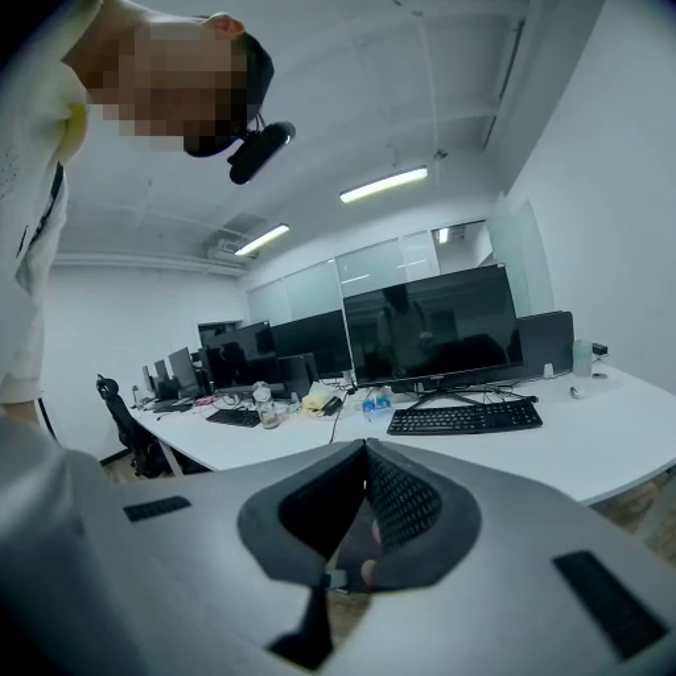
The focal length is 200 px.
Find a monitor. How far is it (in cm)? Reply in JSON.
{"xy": [441, 328], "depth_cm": 66.3}
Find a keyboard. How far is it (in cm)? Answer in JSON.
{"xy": [506, 416], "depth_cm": 47.0}
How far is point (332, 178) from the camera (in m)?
2.70
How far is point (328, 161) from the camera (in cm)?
228.9
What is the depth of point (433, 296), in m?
0.67
